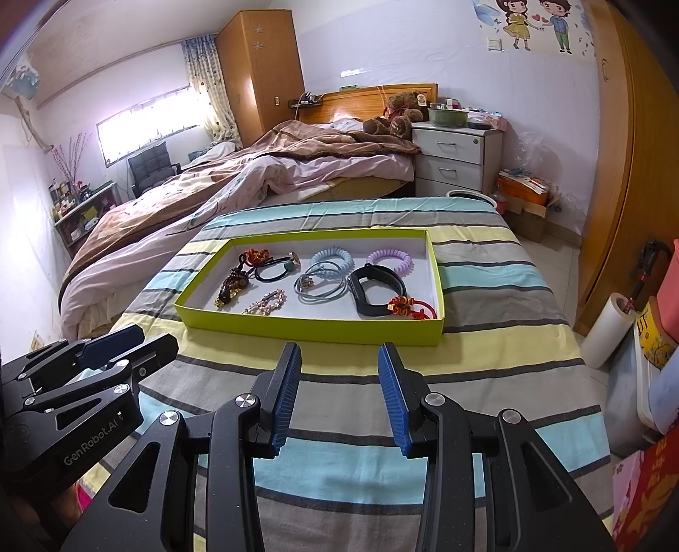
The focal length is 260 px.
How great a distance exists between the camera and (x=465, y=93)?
1158mm

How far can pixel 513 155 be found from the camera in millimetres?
1109

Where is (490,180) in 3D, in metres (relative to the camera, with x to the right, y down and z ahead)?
(0.804, -0.550, 1.119)

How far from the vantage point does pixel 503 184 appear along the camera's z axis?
3.674ft

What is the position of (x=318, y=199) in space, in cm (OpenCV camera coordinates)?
(-7.4, -33.9, 100.1)

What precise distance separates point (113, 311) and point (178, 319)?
1.835 feet

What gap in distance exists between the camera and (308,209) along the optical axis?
47.8cm

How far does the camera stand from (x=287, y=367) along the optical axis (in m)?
0.097

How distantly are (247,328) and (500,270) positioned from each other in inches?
11.54

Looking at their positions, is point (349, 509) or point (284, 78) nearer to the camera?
point (349, 509)

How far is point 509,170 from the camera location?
1.163m

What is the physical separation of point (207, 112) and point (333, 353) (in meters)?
3.133

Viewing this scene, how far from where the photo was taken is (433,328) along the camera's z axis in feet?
0.648

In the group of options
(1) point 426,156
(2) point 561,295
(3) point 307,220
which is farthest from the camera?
(1) point 426,156

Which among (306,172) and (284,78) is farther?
(284,78)

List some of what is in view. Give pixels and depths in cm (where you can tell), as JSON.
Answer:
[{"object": "lime-green tray", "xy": [314, 329], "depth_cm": 22.1}, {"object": "black band", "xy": [374, 293]}, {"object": "red knotted charm", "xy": [412, 307], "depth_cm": 24.9}]

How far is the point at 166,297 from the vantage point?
0.316m

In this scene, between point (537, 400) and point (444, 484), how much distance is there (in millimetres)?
175
